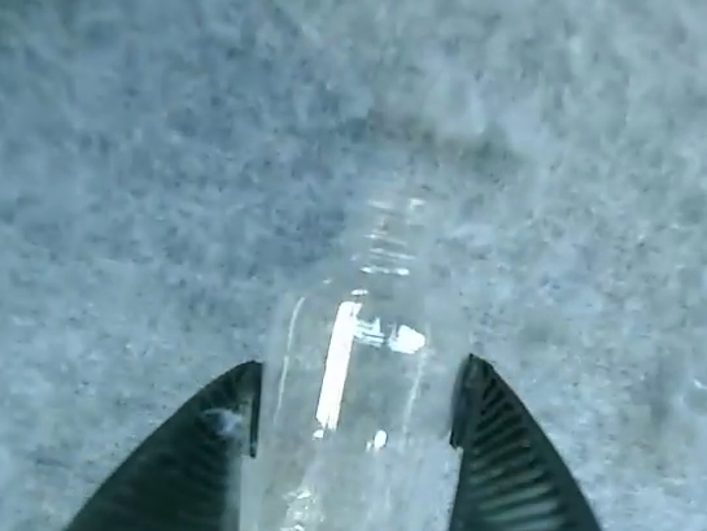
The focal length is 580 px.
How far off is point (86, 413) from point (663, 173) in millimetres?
146

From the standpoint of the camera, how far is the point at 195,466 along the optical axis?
91 mm

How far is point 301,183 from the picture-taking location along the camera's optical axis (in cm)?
12.8

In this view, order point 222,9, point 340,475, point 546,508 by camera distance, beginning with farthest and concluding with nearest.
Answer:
point 340,475
point 222,9
point 546,508

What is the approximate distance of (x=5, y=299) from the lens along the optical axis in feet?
0.432

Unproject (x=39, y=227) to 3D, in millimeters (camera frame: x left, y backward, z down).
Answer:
(68, -127, -8)

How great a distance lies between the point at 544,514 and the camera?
3.26 inches

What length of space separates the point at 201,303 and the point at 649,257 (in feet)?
0.345

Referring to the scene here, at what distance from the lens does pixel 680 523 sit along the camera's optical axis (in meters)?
0.162

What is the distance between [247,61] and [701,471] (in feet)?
0.509

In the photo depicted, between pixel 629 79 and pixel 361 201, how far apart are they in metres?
0.063

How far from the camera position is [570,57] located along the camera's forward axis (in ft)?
0.405

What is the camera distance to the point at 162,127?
0.123 metres

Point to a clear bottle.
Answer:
(340, 479)

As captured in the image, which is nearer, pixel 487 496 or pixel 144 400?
pixel 487 496

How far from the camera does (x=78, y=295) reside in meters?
0.132

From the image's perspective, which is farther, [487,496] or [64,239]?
[64,239]

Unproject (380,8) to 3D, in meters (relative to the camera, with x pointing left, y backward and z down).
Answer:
(-0.005, -0.118, -0.052)
